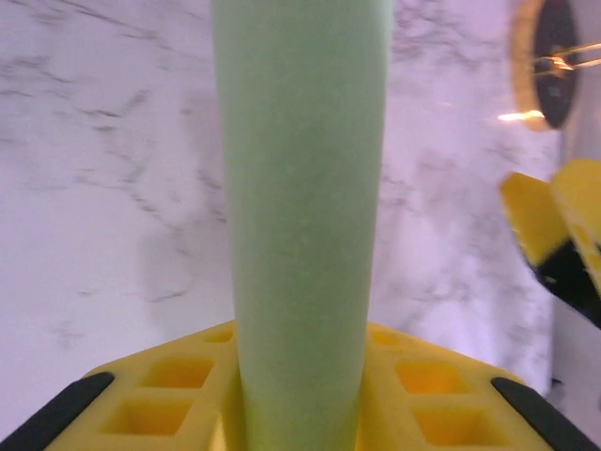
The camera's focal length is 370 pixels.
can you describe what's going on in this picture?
a pale green, rod-like object runs down the middle of the view, between yellow gripper fingers at the bottom. behind it is a blurry white surface with grey veining. on the right there's a dark round thing with a gold rim, and another yellow and black piece.
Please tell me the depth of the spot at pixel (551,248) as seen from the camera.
Close to 23.9 cm.
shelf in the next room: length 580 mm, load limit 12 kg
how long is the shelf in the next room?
580 mm
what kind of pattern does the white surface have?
grey marble-like veins
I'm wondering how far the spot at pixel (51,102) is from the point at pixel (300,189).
Best guess: 15.1 cm.
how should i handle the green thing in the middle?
grip it gently but firmly, and don't squeeze too hard
